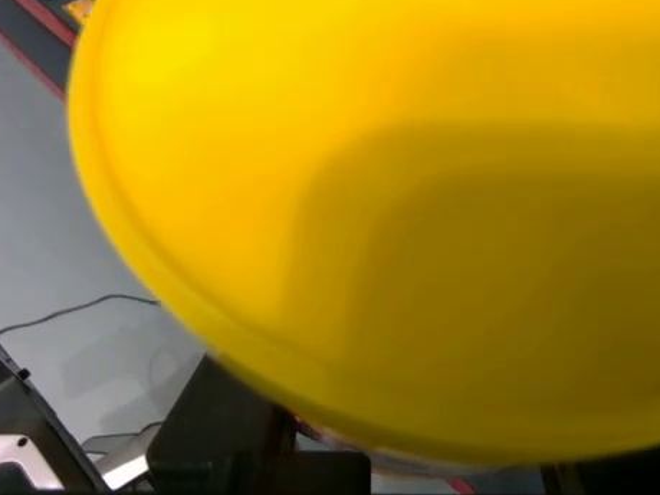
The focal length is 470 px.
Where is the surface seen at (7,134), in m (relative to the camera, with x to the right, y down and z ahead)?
(-1.067, -0.376, 1.670)

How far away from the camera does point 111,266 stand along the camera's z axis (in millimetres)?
1419

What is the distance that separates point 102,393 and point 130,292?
273mm

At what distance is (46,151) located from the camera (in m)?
1.626

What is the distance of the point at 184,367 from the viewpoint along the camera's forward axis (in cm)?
126.8

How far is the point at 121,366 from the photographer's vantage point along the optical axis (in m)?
1.293

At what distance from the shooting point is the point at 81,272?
142.3 centimetres

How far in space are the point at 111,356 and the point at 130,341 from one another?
57mm

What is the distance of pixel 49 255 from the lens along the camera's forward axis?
145.8 cm

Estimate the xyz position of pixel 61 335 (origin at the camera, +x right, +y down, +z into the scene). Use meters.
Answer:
(-0.725, 0.241, 1.346)

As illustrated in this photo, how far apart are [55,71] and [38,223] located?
0.530 metres

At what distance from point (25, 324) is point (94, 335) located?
203 mm

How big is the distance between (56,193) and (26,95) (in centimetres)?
45.7

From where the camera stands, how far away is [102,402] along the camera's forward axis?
4.132ft

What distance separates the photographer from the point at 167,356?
1.292 metres

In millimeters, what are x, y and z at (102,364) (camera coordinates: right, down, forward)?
(-595, 310, 1300)

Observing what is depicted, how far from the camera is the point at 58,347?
1.332 meters
